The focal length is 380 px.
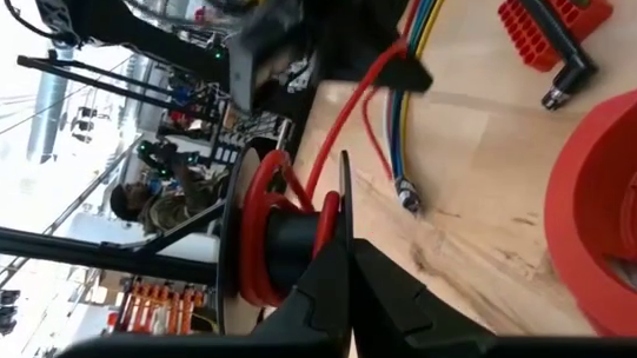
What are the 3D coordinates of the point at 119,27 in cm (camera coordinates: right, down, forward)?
(-26.4, -20.1, 50.6)

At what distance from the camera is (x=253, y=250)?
122 mm

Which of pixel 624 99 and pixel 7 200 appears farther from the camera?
pixel 7 200

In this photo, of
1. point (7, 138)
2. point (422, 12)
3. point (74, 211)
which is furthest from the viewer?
point (74, 211)

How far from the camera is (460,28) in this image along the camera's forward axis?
329 millimetres

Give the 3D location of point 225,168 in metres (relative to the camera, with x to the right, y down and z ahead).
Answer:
(-0.586, -0.063, 2.409)

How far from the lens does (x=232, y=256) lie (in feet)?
0.393

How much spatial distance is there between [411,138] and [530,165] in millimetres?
141

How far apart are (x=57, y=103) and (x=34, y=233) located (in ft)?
14.417

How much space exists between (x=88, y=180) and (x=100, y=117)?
2.499ft

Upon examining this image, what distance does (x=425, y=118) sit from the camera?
345 millimetres

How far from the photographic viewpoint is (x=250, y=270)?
121 millimetres

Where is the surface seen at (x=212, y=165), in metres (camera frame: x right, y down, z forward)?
(-0.663, -0.084, 2.392)

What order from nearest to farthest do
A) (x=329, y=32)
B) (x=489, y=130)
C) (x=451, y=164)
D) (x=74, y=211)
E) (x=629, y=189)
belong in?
(x=629, y=189) < (x=329, y=32) < (x=489, y=130) < (x=451, y=164) < (x=74, y=211)

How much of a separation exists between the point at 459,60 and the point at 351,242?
0.892ft

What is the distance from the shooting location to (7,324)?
12.354 ft

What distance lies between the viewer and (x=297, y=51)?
0.250 metres

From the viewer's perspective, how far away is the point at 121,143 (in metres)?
4.620

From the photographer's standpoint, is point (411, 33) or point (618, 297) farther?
point (411, 33)

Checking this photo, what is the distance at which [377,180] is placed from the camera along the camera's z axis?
401 millimetres

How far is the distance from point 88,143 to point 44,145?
436mm

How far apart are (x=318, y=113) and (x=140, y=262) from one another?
42.0cm

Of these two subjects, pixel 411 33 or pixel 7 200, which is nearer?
pixel 411 33
